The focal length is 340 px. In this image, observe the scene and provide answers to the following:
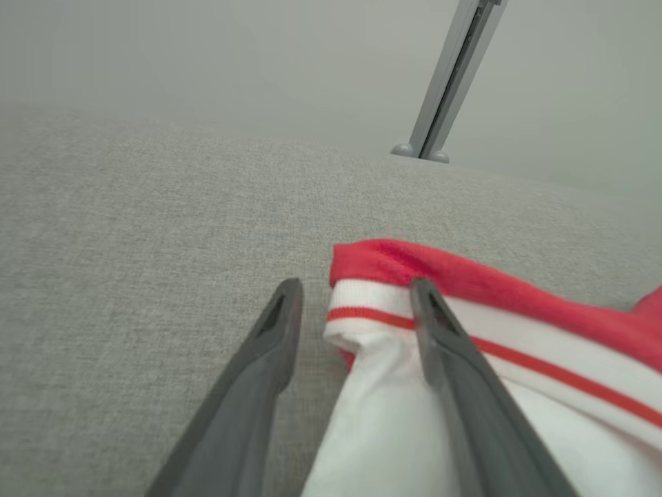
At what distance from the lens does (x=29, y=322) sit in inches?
4.71

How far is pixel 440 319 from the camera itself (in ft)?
0.295

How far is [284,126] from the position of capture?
592 millimetres

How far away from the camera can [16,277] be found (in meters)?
0.133

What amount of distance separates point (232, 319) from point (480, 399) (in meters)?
0.094

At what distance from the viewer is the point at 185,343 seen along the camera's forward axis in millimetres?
122

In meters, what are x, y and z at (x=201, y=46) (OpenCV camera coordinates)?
(-0.185, -0.289, 0.509)

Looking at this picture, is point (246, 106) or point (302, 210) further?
point (246, 106)

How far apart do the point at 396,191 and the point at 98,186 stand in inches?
6.74

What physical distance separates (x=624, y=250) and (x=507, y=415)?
245 millimetres

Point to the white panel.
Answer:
[400, 407]

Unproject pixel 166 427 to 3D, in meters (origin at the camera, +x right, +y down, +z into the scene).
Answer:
(-0.048, 0.053, 0.100)

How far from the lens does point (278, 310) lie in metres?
0.093

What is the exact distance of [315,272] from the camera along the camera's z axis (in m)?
0.156

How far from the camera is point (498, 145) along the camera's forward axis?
61.8 centimetres

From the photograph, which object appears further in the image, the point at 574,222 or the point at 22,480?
the point at 574,222

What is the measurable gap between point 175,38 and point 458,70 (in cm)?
42.7

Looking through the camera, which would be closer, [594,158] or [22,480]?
[22,480]
